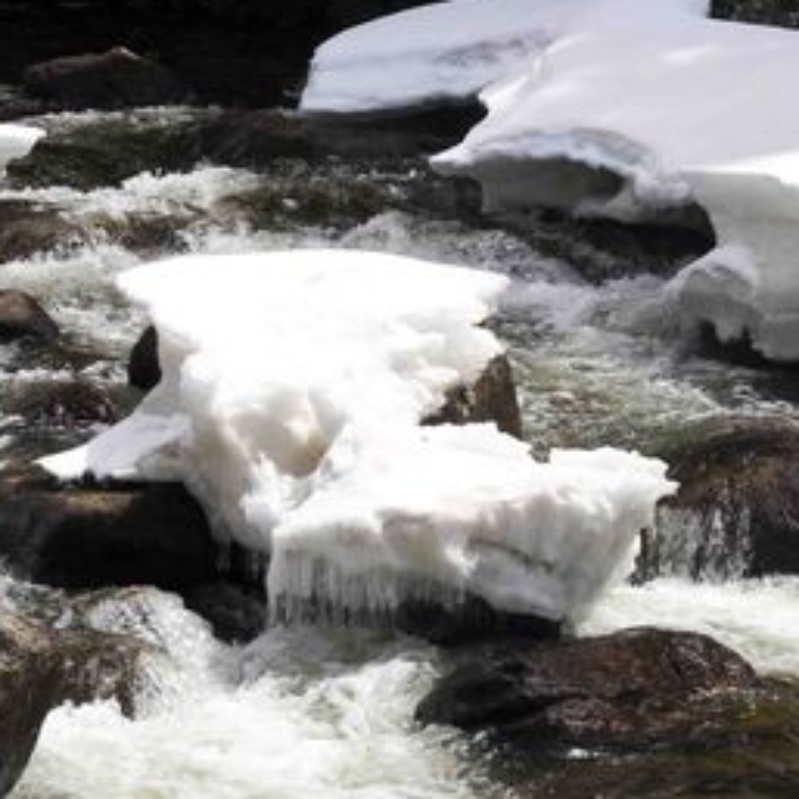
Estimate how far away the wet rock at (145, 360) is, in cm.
1396.9
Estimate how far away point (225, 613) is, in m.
10.797
